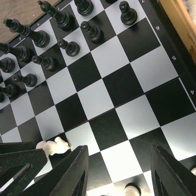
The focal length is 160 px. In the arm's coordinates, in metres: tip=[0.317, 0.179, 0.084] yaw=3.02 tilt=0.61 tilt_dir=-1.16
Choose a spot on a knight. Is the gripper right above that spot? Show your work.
Knight: pixel (52, 147)
Going straight down, the gripper lands at: (138, 140)
Offset right in the picture ≈ -0.089 m
Offset up in the picture ≈ -0.012 m
Picture right, in the arm's axes = (cos(yaw), sin(yaw)) = (cos(3.02), sin(3.02)) = (-0.993, 0.121)
Picture up, in the arm's axes = (-sin(yaw), cos(yaw)) = (-0.121, -0.993)
Move = offset right × picture right + offset up × picture up = -0.089 × (-0.993, 0.121) + (-0.012) × (-0.121, -0.993) = (0.090, 0.001) m
Goal = tip + move = (0.317, 0.179) + (0.090, 0.001) = (0.407, 0.180) m
Length of the move = √(0.090² + 0.001²) = 0.090 m
Lined up (within 0.02 m)? 0.090 ≥ 0.02, so no
